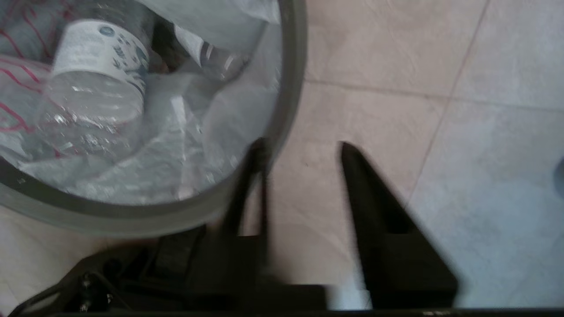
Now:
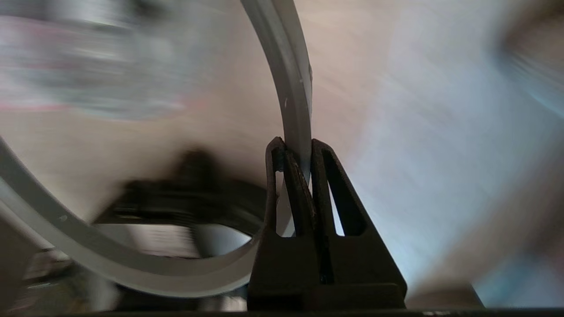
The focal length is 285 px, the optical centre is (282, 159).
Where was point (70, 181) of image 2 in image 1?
[27, 222]
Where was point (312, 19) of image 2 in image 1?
[360, 102]
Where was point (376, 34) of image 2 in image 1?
[429, 131]
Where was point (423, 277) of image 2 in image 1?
out of view
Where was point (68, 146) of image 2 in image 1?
hidden
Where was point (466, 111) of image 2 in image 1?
[511, 228]
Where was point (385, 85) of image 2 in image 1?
[426, 186]
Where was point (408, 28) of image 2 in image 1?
[467, 132]
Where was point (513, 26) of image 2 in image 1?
out of view
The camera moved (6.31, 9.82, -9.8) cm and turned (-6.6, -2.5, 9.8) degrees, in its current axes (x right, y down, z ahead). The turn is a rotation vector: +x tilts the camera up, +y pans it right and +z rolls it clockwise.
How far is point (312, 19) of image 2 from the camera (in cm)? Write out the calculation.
In image 1: (360, 102)
Lens distortion: small
With the camera's turn undone = (360, 102) rotated by (6.6, 2.5, -9.8) degrees = (362, 52)
Parallax in x = 362 − 312 = 50 px
Pixels from centre = 362 − 282 = 80 px
Depth = (focal length × move right − pixels from centre × move ahead) ÷ parallax = (285 × 6.31 − 80 × (-9.8)) ÷ 50 = (1798.35 − (-784)) ÷ 50 = 2582.35 ÷ 50 = 51.6 cm
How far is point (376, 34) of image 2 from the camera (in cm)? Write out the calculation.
In image 1: (429, 131)
Lens distortion: small
With the camera's turn undone = (429, 131) rotated by (6.6, 2.5, -9.8) degrees = (439, 69)
Parallax in x = 439 − 376 = 63 px
Pixels from centre = 439 − 282 = 157 px
Depth = (focal length × move right − pixels from centre × move ahead) ÷ parallax = (285 × 6.31 − 157 × (-9.8)) ÷ 63 = (1798.35 − (-1538.6)) ÷ 63 = 3336.95 ÷ 63 = 53.0 cm
